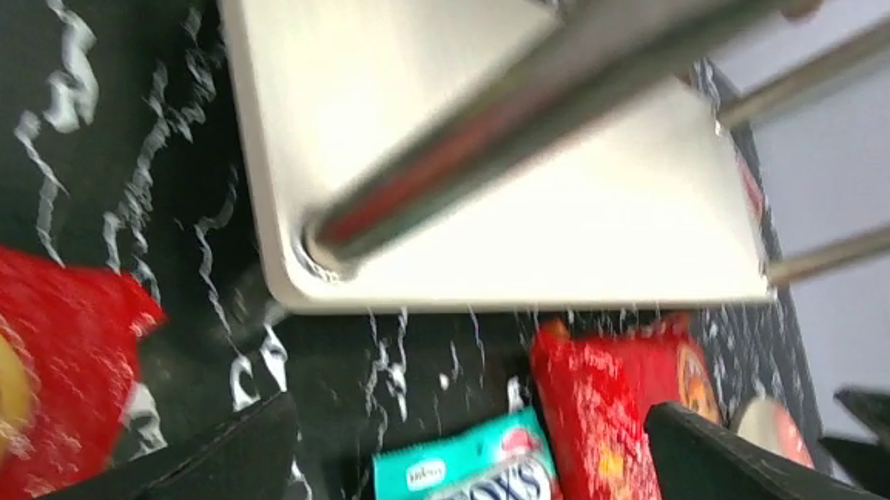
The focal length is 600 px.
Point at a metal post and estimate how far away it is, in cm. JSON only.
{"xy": [671, 8], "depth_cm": 11.9}
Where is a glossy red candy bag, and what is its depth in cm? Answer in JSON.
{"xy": [68, 326], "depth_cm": 17.2}
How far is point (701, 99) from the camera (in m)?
0.554
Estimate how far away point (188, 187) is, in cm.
25.5
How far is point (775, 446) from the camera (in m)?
0.599
